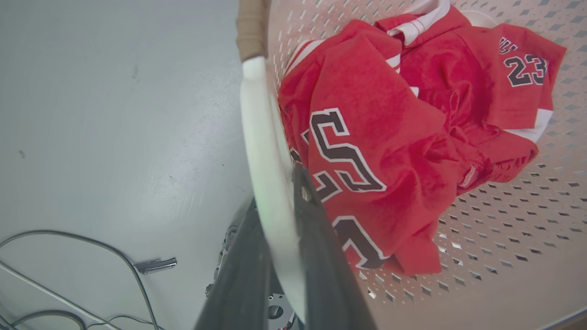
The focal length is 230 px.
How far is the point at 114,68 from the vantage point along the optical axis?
336mm

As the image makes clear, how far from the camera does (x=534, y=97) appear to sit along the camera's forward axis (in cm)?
21.1

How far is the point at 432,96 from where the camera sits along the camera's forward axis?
211mm

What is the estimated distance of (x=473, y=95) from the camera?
0.705ft

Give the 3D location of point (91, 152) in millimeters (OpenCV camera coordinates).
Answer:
(-339, -10, 366)

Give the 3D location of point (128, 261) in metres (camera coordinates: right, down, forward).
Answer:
(-0.313, 0.196, 0.416)

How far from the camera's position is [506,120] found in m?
0.211

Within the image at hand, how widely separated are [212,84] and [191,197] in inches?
7.81

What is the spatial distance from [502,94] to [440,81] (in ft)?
0.211

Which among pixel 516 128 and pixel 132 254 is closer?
pixel 516 128

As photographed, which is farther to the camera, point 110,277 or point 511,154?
point 110,277

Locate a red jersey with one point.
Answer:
[390, 137]

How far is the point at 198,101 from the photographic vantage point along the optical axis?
35.5cm

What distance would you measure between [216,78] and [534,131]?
398 mm

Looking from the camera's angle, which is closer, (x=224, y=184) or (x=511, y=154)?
(x=511, y=154)

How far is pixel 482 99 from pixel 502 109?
21 millimetres

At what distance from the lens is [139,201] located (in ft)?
1.292

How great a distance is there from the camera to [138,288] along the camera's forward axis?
434mm
